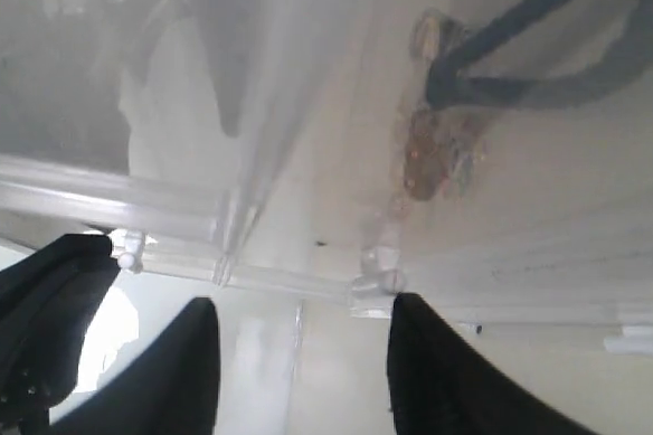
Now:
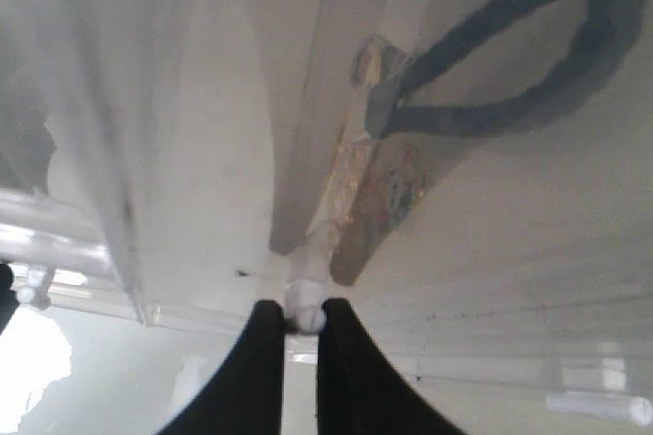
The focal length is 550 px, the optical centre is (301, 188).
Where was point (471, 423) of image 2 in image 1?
[531, 372]
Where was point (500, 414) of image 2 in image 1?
[559, 362]
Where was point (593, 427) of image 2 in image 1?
[650, 371]
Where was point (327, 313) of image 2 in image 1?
on the gripper
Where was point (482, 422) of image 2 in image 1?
[542, 370]
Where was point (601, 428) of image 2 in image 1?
out of view
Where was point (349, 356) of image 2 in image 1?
on the gripper
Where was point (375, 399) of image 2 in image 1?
on the gripper
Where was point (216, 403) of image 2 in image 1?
on the gripper
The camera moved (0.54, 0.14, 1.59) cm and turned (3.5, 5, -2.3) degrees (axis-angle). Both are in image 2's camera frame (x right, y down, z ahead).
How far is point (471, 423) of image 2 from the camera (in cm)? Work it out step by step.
Match in image 1: (531, 372)
Lens distortion: small
With the camera's turn undone = (531, 372) rotated by (-3.5, -5, 2.3) degrees = (473, 412)
Parallax in y = 412 − 423 = -11 px
Pixels from centre = 412 − 188 = 224 px
Depth = (focal length × move down − pixels from centre × move ahead) / parallax = (550 × 0.14 − 224 × 1.59) / (-11) = (77 − 356.16) / (-11) = -279.16 / (-11) = 25.4 cm
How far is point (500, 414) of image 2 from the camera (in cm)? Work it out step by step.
Match in image 1: (559, 362)
Lens distortion: small
With the camera's turn undone = (559, 362) rotated by (-3.5, -5, 2.3) degrees = (500, 402)
Parallax in y = 402 − 414 = -12 px
Pixels from centre = 402 − 188 = 214 px
Depth = (focal length × move down − pixels from centre × move ahead) / parallax = (550 × 0.14 − 214 × 1.59) / (-12) = (77 − 340.26) / (-12) = -263.26 / (-12) = 21.9 cm
